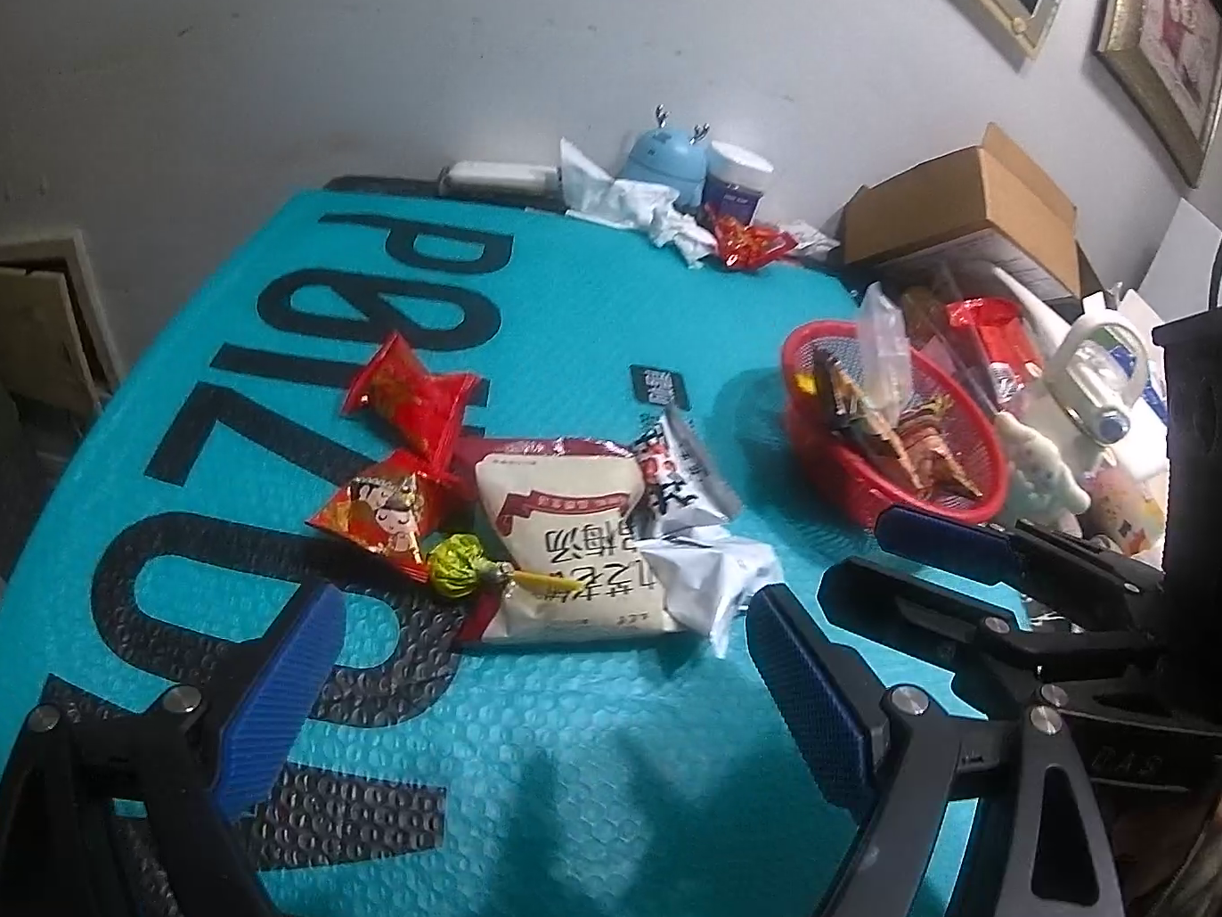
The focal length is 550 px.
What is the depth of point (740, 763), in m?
0.188
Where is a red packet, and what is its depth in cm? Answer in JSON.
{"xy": [421, 405], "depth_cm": 26.5}
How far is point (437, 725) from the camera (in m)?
0.184
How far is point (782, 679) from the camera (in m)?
0.092
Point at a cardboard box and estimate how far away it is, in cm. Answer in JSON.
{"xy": [966, 227], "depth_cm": 38.4}
